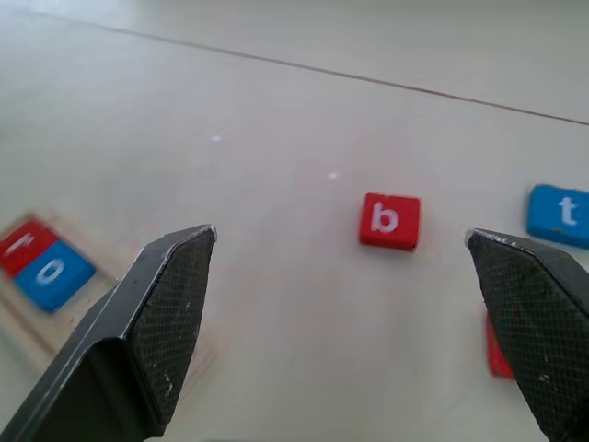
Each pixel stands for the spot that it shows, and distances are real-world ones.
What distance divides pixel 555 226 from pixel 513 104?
10.8 centimetres

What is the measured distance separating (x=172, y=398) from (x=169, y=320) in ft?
0.051

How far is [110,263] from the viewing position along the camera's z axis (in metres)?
0.206

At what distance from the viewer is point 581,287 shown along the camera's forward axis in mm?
64

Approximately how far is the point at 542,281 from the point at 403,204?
135mm

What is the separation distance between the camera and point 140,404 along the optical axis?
65 millimetres

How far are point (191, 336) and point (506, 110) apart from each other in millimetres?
257

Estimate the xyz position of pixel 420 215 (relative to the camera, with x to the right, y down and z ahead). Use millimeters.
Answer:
(71, -2, 197)

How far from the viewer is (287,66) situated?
0.309 m

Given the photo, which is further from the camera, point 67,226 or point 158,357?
point 67,226

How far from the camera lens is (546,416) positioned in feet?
0.224

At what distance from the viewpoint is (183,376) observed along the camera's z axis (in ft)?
0.253

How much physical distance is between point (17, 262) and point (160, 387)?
0.194m

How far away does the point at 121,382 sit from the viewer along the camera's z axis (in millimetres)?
61

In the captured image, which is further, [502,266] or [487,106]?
[487,106]

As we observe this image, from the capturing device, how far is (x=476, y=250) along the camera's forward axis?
3.83 inches

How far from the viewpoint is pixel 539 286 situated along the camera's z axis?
0.231ft

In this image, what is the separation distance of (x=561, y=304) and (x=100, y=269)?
0.687ft

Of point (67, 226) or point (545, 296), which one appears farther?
point (67, 226)

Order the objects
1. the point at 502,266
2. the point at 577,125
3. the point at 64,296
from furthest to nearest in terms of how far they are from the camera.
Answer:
the point at 577,125 → the point at 64,296 → the point at 502,266

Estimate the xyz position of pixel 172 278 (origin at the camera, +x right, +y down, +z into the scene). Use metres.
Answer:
(-0.024, 0.012, 0.073)

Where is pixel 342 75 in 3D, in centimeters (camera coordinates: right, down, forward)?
(4.3, -11.7, 29.4)

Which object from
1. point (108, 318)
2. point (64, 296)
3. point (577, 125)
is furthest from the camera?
point (577, 125)
